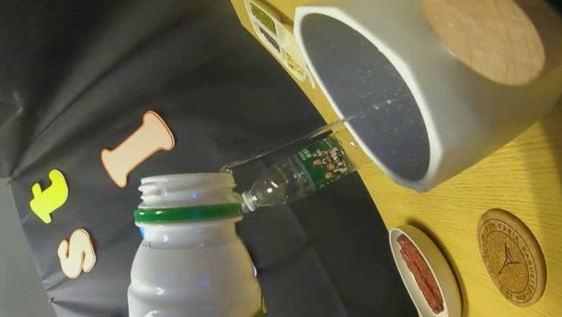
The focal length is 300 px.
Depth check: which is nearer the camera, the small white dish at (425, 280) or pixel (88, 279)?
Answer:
The small white dish at (425, 280)
